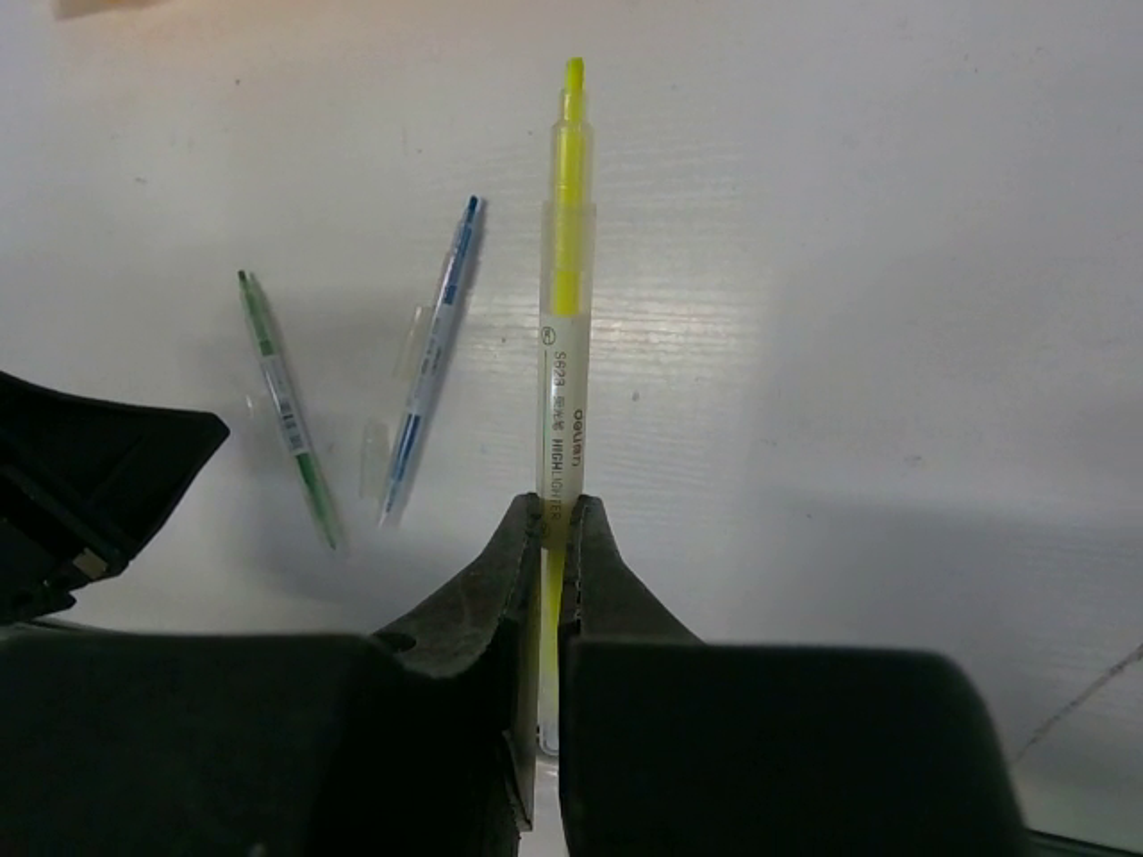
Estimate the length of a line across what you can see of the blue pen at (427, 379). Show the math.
Real size: about 14.2 cm
Edge pixels: (389, 519), (477, 199)
Size in pixels = sqrt((477 - 389)^2 + (519 - 199)^2) = 332 px
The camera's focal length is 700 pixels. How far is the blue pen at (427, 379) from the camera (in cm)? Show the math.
Depth = focal length * real size / size in pixels = 700 * 14.2 / 332 = 29.9 cm
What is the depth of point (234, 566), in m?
0.343
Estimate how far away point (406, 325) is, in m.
0.301
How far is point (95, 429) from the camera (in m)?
0.251
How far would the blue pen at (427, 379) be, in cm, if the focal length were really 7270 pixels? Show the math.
Depth = focal length * real size / size in pixels = 7270 * 14.2 / 332 = 310.9 cm
